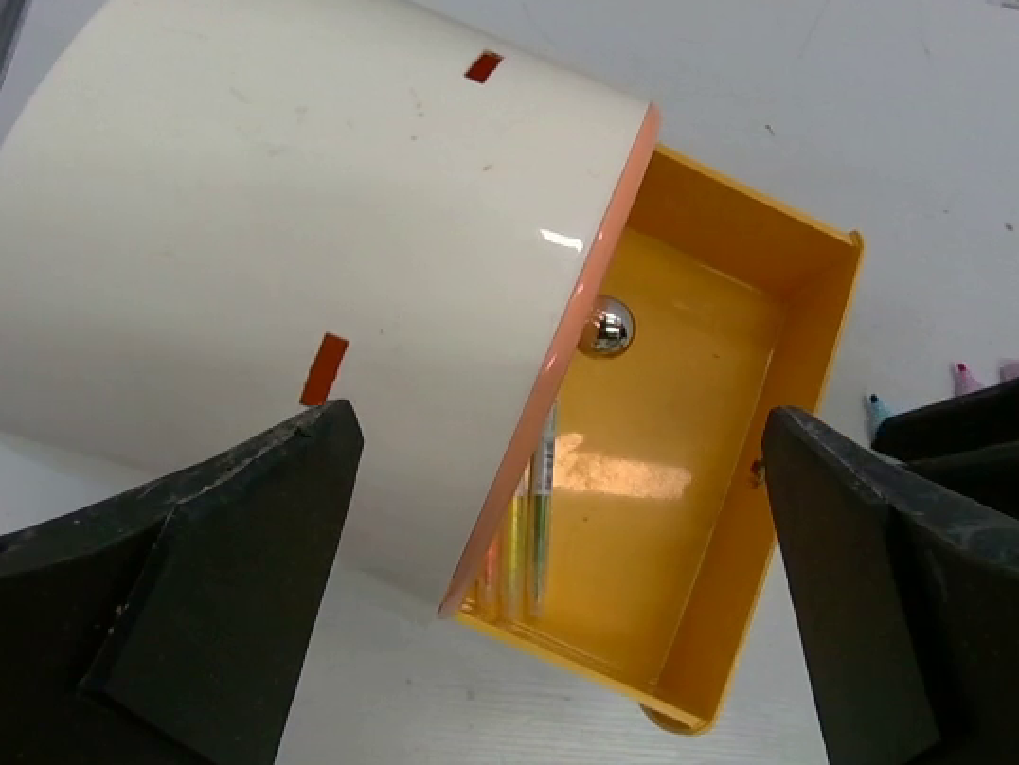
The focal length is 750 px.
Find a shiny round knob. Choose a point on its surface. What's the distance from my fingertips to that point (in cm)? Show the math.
Where the fingertips would meet: at (557, 420), depth ≈ 14.9 cm
Shiny round knob: at (608, 334), depth ≈ 25.7 cm
Forward = object depth - fingertip depth = 25.7 - 14.9 = 10.8 cm
Right of the fingertips ≈ 1.4 cm
Down from the fingertips ≈ -1.8 cm
Distance = √(forward² + right² + down²) = √(10.8² + 1.4² + (-1.8)²) = 11.0 cm
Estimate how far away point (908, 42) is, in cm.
61.2
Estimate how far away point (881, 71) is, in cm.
59.7
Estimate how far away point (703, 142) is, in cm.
54.3
